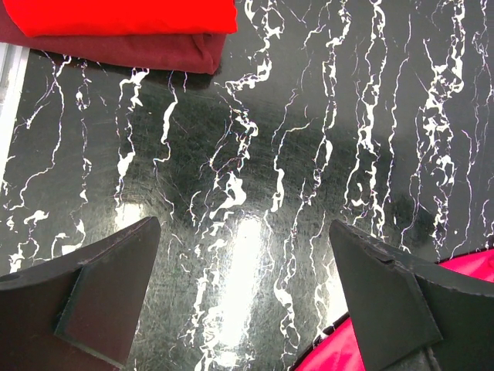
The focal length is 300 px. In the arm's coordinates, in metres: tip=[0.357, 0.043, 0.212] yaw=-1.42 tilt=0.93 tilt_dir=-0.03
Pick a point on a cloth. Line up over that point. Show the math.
Cloth: at (38, 17)
Spot straight below the gripper: (205, 212)
Gap right in the image ~ -0.154 m
Gap up in the image ~ 0.173 m
Image right, in the arm's axes = (cos(yaw), sin(yaw)) = (cos(-1.42), sin(-1.42)) = (0.150, -0.989)
Image up, in the arm's axes = (-sin(yaw), cos(yaw)) = (0.989, 0.150)
Move = gap right * image right + gap up * image up = -0.154 * (0.150, -0.989) + 0.173 * (0.989, 0.150) = (0.148, 0.178) m
New position = tip + move = (0.357, 0.043) + (0.148, 0.178) = (0.505, 0.221) m
Length of the move = sqrt(0.148**2 + 0.178**2) = 0.231 m
Already lined up (within 0.02 m)? 0.231 >= 0.02, so no
